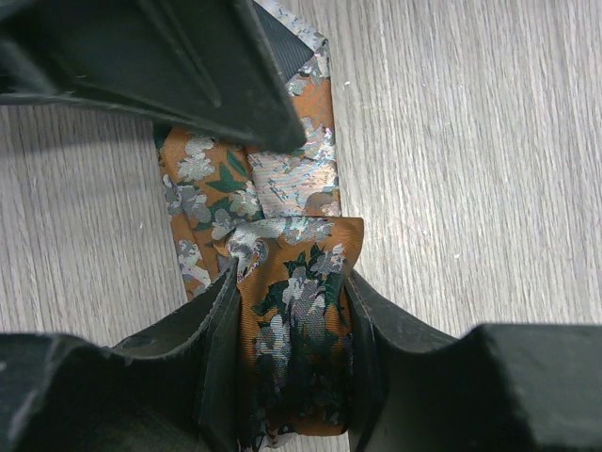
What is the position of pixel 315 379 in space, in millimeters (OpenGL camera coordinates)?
(4, -46, -113)

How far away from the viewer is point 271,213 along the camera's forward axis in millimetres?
152

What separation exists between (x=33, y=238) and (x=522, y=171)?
0.724 ft

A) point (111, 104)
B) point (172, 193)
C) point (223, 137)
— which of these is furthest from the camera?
point (172, 193)

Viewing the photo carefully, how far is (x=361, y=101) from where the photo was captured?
0.166 metres

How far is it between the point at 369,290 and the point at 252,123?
69 mm

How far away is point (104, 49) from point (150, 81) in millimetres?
14

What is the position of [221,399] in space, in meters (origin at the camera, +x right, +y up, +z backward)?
(-0.018, -0.039, -0.084)

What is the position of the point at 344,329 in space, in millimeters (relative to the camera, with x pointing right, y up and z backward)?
(13, -30, -110)

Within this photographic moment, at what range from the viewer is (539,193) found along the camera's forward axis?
0.559 feet

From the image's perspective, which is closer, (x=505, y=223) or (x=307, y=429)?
(x=307, y=429)

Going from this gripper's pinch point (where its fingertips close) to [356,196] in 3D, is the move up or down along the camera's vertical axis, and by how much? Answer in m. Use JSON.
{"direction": "up", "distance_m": 0.032}

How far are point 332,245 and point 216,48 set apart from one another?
71mm

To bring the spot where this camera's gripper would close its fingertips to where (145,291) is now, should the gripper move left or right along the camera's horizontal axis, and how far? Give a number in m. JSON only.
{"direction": "left", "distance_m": 0.065}

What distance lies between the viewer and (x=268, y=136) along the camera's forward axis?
5.24 inches

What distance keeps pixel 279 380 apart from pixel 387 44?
148 millimetres

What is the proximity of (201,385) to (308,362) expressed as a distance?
2.02 inches

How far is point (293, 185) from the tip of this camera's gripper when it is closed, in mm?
37

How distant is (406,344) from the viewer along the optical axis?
70 mm

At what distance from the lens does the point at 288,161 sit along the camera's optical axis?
156 mm

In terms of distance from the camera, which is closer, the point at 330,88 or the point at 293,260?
the point at 293,260

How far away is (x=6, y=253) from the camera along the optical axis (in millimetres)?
157

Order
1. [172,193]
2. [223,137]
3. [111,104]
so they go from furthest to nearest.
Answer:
1. [172,193]
2. [223,137]
3. [111,104]

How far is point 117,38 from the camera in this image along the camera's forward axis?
0.102 metres

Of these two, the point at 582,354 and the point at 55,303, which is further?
the point at 55,303

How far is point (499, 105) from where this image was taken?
0.169m

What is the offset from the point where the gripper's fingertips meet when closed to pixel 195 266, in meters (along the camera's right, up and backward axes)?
(-0.041, 0.002, -0.006)
